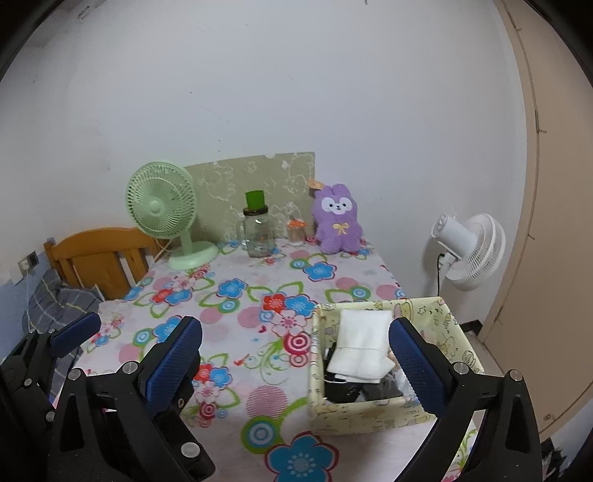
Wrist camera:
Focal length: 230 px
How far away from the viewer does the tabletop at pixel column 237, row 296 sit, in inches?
19.6
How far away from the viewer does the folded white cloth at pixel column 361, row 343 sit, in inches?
9.6
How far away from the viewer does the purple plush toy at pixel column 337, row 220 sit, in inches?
25.1
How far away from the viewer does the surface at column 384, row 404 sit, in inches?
6.4
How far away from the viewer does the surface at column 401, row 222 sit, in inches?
30.5
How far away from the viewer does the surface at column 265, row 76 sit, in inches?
21.7
